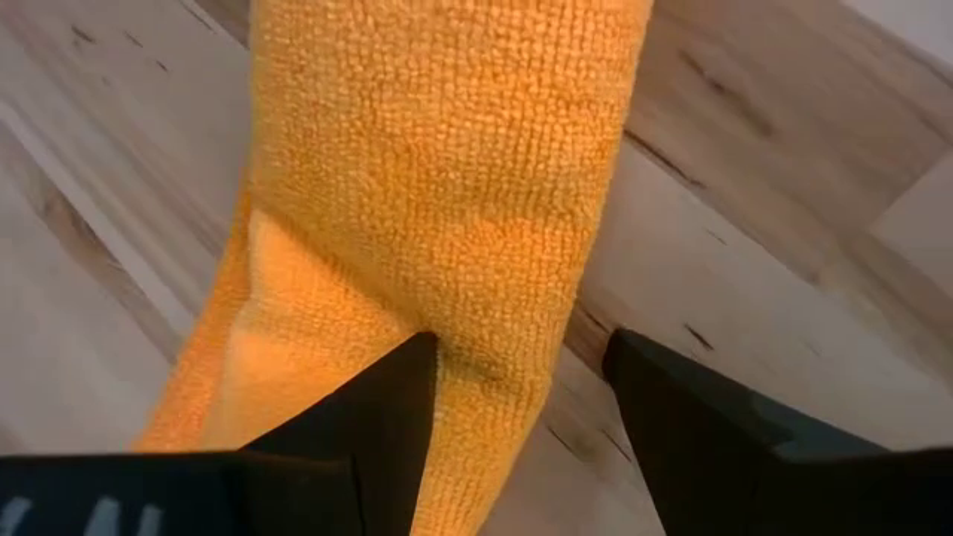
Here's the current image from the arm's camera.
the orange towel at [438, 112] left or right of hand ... Left
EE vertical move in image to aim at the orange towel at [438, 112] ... Up
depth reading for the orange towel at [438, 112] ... 8.6 centimetres
